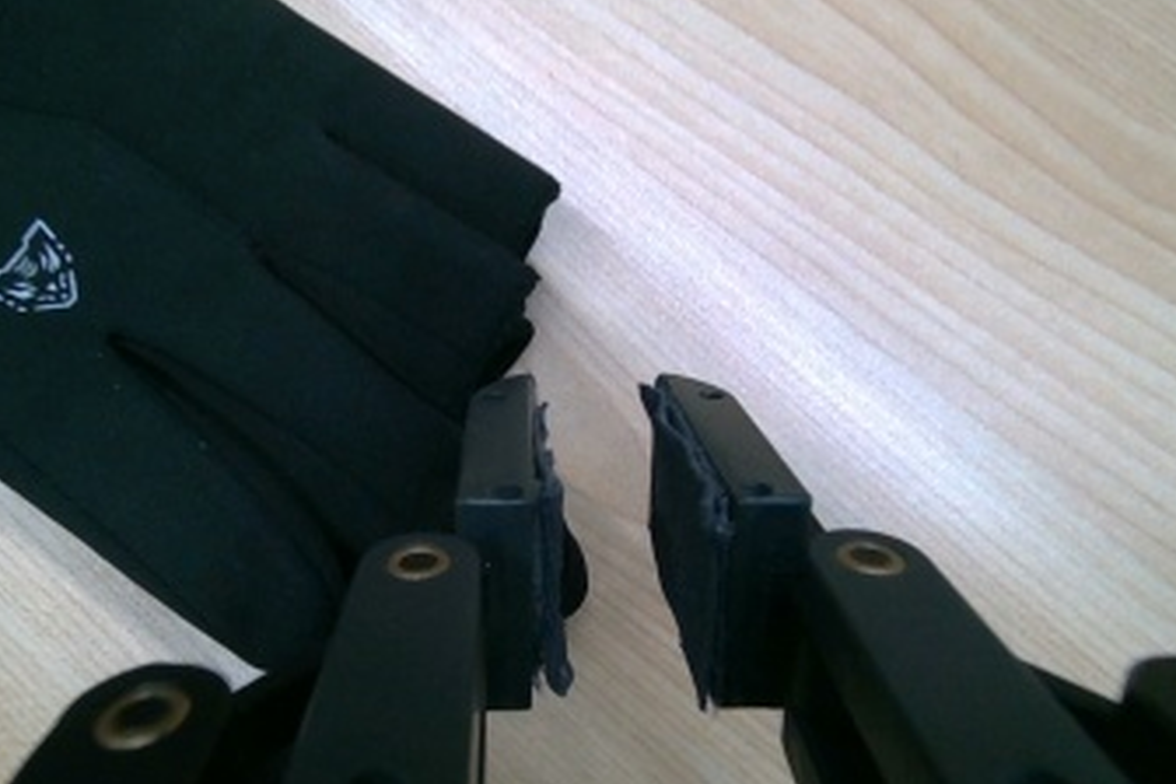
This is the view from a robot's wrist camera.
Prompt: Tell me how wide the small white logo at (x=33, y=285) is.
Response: 1.3 cm

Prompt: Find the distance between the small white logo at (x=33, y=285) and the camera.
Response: 12.7 cm

